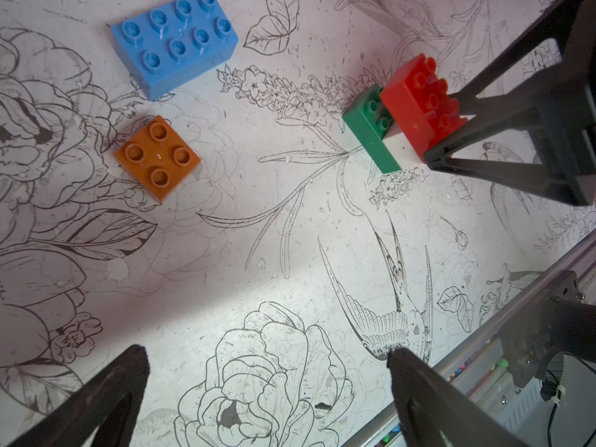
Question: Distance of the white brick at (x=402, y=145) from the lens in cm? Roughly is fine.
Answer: I'd say 20 centimetres.

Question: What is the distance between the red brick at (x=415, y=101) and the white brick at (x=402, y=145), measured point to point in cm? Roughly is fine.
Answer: Straight line: 3 centimetres.

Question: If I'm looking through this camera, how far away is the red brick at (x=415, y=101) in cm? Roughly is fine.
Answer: Approximately 18 centimetres.

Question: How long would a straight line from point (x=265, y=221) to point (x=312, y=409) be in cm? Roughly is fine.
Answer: About 14 centimetres, straight-line.

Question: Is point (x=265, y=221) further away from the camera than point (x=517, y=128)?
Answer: Yes.

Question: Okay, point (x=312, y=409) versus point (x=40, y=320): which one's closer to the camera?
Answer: Should be point (x=40, y=320).

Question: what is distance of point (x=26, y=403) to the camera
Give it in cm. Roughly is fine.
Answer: About 11 centimetres from the camera.

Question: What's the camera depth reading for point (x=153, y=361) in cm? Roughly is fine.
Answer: Its depth is about 14 centimetres.

